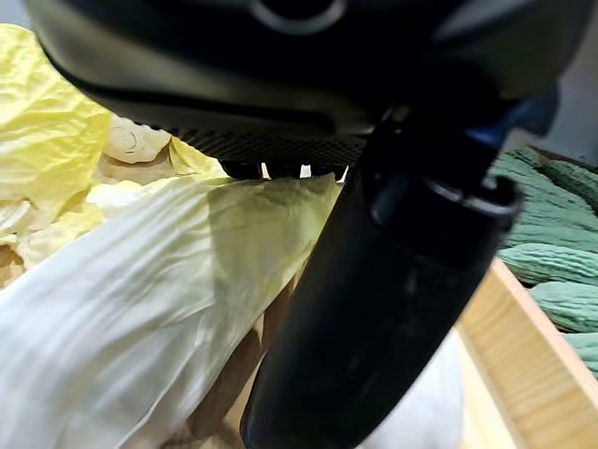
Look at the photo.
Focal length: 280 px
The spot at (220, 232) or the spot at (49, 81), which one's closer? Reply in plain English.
Weighing the spot at (49, 81) against the spot at (220, 232) for camera distance, the nearer is the spot at (220, 232).
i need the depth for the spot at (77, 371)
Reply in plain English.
From where the picture was taken, the spot at (77, 371) is about 7.8 cm away.
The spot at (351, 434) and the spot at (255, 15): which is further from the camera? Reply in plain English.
Out of the spot at (351, 434) and the spot at (255, 15), the one further from the camera is the spot at (351, 434).
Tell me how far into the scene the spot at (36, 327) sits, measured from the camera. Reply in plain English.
In camera coordinates, the spot at (36, 327) has a depth of 7.7 cm.
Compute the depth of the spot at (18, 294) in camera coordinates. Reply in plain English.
The distance from the camera to the spot at (18, 294) is 7.7 cm.
